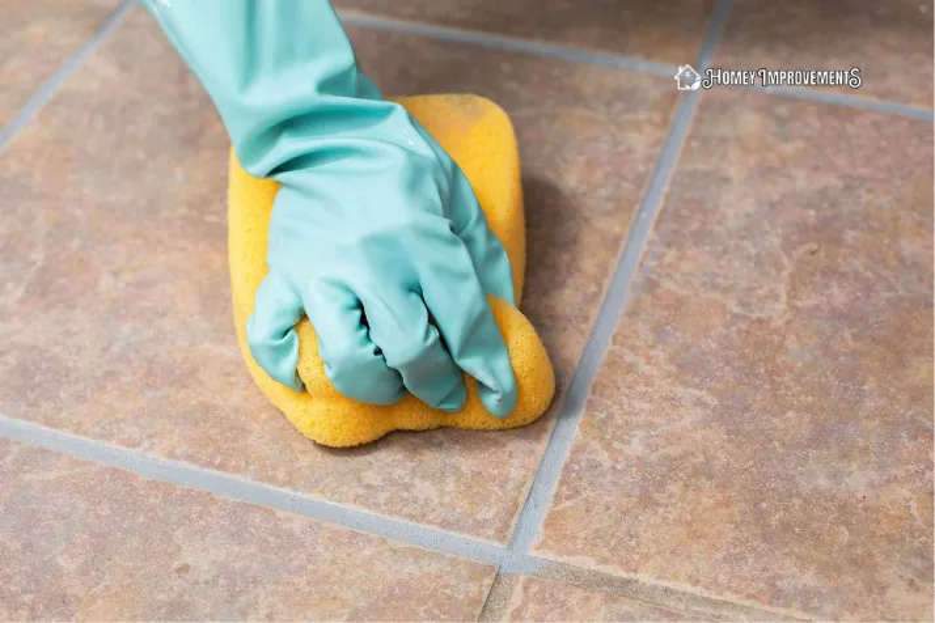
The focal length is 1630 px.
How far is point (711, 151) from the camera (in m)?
0.849
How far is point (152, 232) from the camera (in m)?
0.813
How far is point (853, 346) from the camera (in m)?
0.756
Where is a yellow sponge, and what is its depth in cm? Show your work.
Pixel: (506, 219)
Edges: (301, 431), (511, 124)
Size in pixels = √((511 - 301)² + (431 - 124)²) = 372 px
Actual size ≈ 17.0 cm
Distance = focal length × actual size / size in pixels = 1630 × 17.0 / 372 = 74.5 cm
